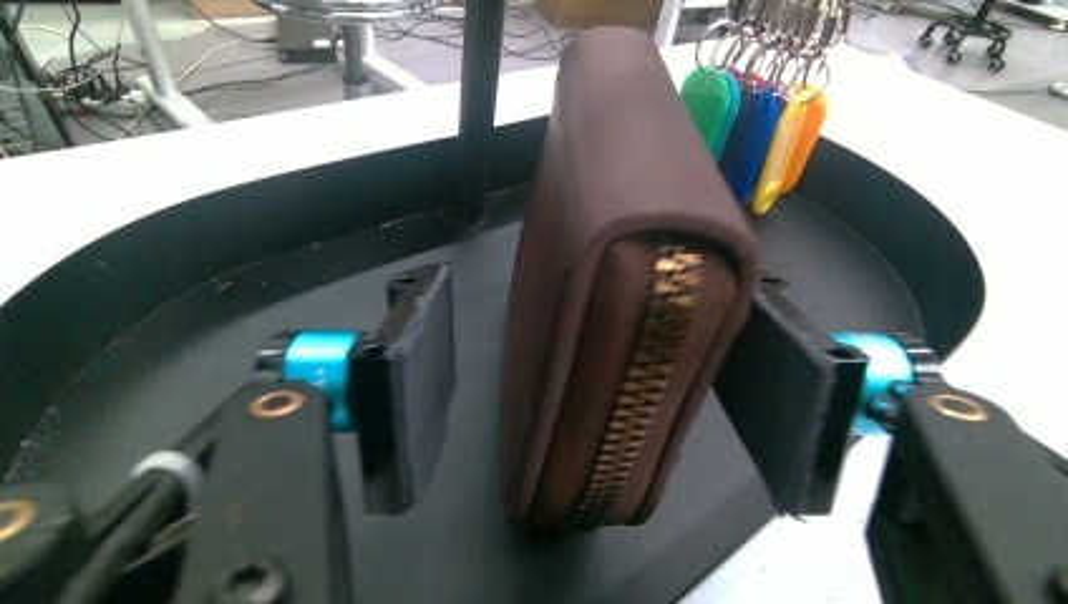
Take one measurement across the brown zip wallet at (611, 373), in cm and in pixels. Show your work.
Actual span ≈ 7.9 cm
Edges: (575, 526), (677, 98)
Span in the image = sqrt((677 - 575)^2 + (526 - 98)^2) = 440 px
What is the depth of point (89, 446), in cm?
12.8
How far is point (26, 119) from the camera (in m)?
1.111
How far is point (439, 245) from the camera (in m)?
0.197
